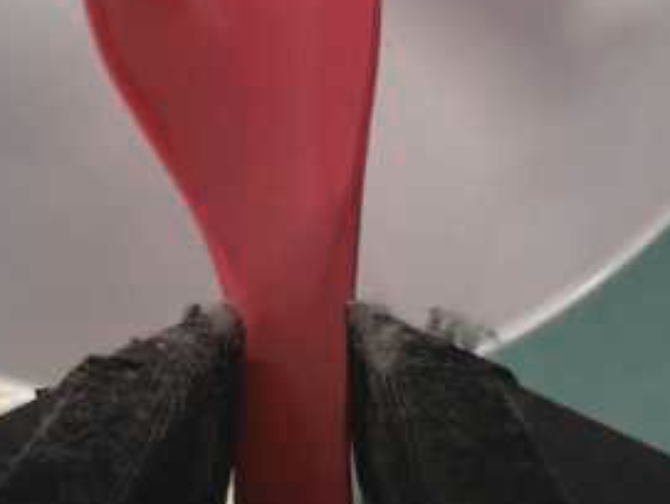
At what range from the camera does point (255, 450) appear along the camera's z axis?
6.27 inches

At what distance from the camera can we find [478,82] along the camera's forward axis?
8.02 inches

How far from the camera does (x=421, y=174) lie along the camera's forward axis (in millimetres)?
205

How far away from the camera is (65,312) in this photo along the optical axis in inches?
7.91

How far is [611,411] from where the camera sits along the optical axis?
291mm

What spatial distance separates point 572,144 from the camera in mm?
190

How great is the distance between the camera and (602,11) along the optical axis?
190mm

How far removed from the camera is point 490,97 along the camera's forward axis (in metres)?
0.202

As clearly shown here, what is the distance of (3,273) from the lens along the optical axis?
0.203 meters
